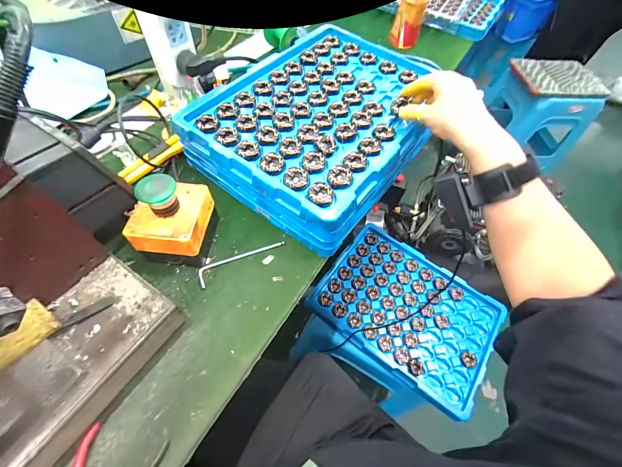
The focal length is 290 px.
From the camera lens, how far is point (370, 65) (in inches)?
19.90

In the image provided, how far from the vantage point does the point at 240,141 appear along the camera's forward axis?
0.38 metres

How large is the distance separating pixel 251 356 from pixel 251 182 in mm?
199

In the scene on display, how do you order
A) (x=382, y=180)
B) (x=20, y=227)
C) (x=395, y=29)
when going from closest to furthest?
(x=20, y=227) → (x=382, y=180) → (x=395, y=29)

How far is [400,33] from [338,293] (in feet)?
2.04

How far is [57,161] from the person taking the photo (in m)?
0.24

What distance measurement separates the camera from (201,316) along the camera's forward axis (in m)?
0.33

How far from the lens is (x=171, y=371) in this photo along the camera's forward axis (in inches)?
11.55

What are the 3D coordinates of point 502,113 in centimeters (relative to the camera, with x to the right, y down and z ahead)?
(86.8, -54.2, 129.8)

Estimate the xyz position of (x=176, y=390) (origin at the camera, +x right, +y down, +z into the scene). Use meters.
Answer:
(-0.134, 0.156, 0.285)

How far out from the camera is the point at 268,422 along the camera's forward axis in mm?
395

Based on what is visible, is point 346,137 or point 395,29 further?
point 395,29

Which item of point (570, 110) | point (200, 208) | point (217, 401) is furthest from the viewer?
point (570, 110)

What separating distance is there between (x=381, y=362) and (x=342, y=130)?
45.0 centimetres

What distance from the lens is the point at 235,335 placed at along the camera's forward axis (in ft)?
1.04

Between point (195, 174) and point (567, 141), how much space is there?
1624 millimetres

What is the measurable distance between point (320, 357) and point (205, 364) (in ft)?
0.73

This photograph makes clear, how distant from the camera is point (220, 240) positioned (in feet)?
1.22

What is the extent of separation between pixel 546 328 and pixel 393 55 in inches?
19.01

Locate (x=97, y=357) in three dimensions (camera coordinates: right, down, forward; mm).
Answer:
(-188, 109, 251)

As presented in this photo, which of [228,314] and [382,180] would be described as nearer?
[228,314]

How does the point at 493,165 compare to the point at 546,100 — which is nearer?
the point at 493,165

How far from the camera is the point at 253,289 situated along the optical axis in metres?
0.34
